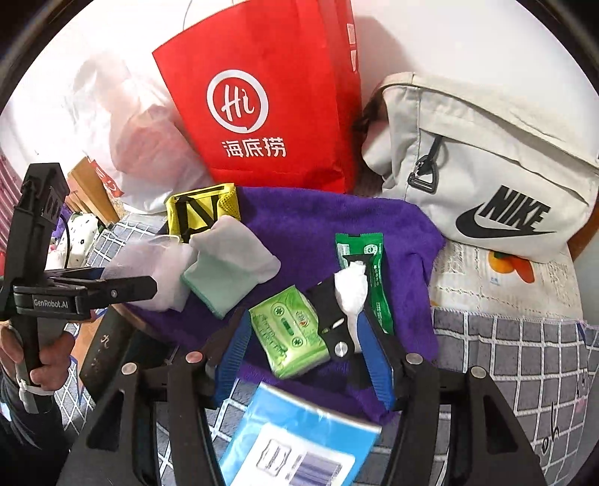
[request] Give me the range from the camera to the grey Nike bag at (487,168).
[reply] approx. 0.159 metres
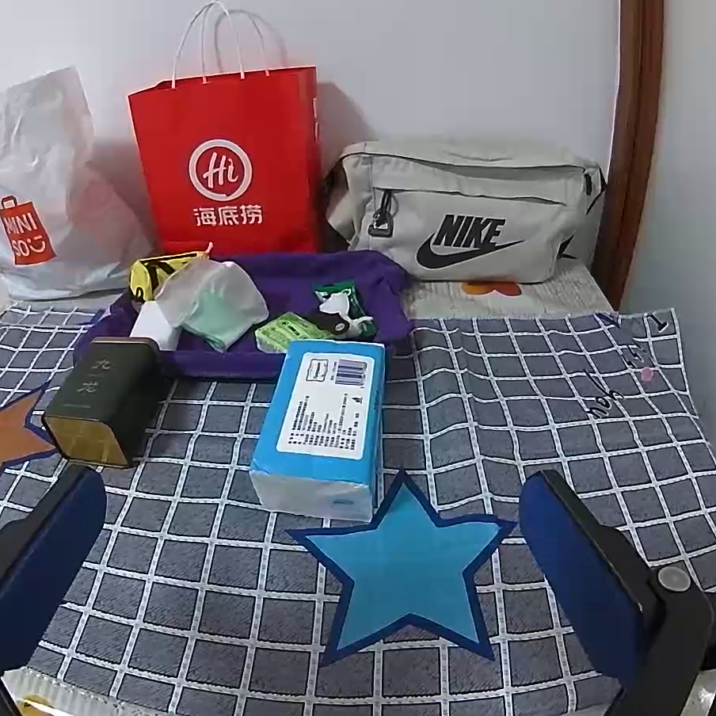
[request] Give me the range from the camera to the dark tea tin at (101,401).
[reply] approx. 0.396 metres
